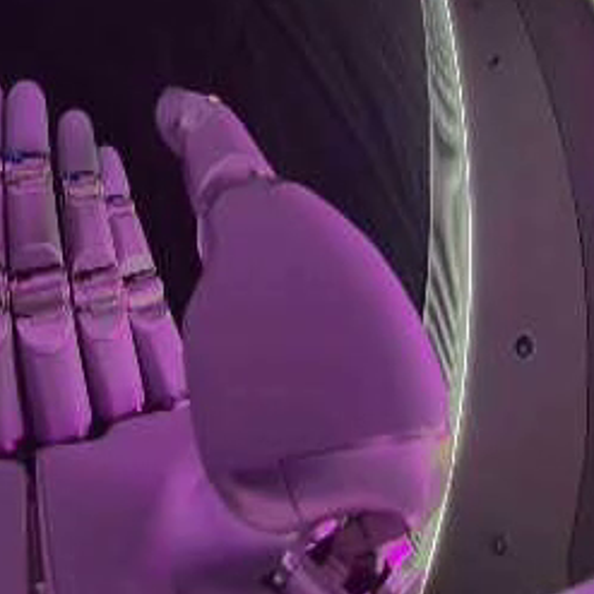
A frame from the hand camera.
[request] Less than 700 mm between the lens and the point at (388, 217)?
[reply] no
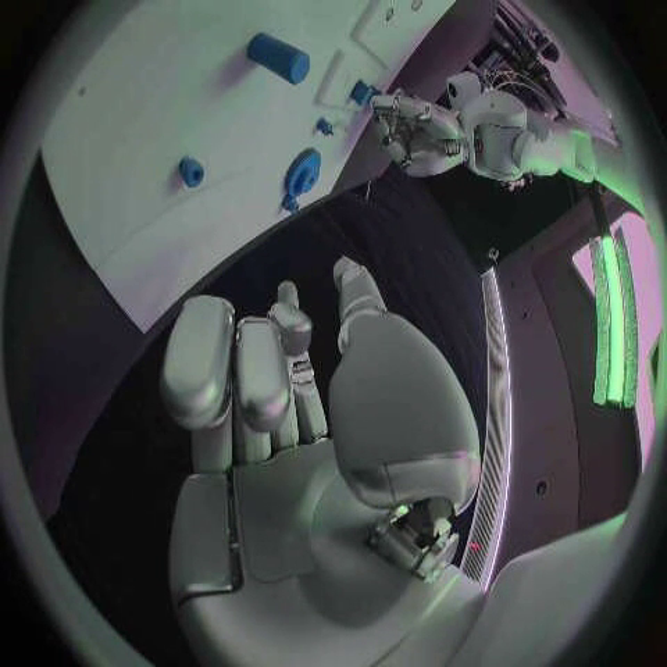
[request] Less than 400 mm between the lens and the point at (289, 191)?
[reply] yes
